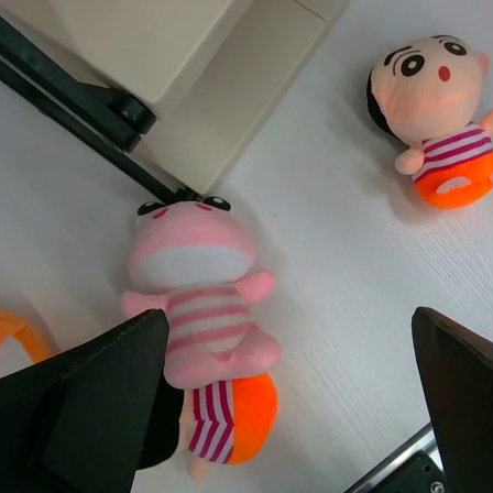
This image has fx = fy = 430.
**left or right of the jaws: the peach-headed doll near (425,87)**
right

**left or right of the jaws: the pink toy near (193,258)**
left

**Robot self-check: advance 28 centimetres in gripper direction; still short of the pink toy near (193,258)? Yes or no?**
no

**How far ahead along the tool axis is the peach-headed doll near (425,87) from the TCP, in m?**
0.288 metres

